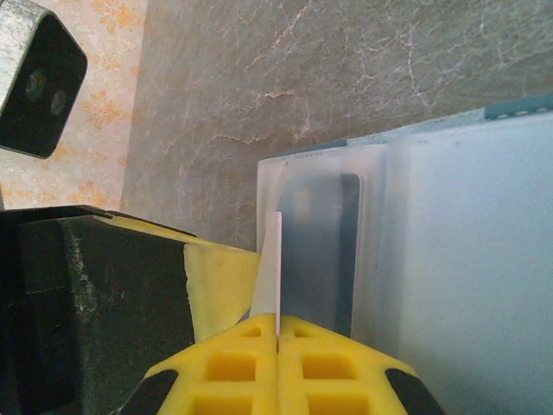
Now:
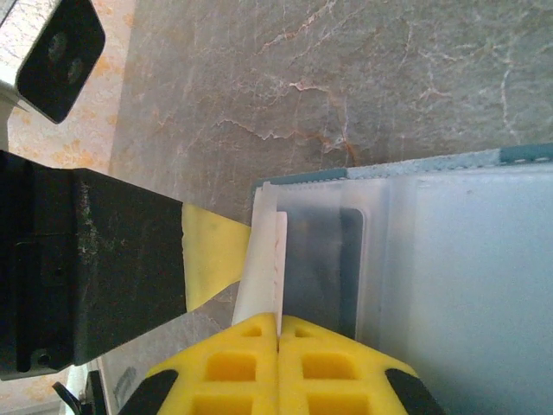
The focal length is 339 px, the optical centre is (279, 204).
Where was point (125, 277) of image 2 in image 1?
moved
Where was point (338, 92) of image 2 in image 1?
[300, 93]
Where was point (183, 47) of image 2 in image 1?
[181, 83]
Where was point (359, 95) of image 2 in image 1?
[316, 91]
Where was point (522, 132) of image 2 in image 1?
[424, 93]
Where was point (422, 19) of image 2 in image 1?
[353, 26]
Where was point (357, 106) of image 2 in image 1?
[315, 101]
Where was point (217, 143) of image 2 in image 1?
[212, 156]
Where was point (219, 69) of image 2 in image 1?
[211, 95]
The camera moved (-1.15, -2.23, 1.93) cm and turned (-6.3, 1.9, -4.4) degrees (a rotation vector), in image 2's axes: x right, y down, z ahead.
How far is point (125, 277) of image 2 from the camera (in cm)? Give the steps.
Match in image 1: it moved, so can't triangulate
Depth: about 10.1 cm
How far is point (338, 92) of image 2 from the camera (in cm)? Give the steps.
Match in image 1: (300, 93)
Lens distortion: small
With the camera's turn undone = (300, 93) rotated by (6.3, -1.9, 4.4) degrees = (300, 52)
Parallax in y = 52 - 92 = -40 px
Pixels from centre = 52 - 204 = -152 px
Depth = (focal length * move down - pixels from centre * move ahead) / parallax = (339 * (-2.23) - (-152) * 1.93) / (-40) = (-755.97 - (-293.36)) / (-40) = -462.61 / (-40) = 11.6 cm
